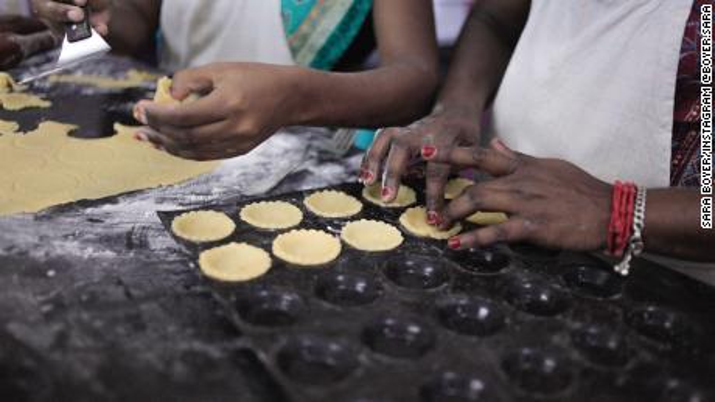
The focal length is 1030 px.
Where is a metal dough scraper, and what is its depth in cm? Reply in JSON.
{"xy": [76, 47], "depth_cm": 119.8}
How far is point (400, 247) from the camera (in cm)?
98.1
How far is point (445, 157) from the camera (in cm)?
100.8
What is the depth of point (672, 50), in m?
1.019
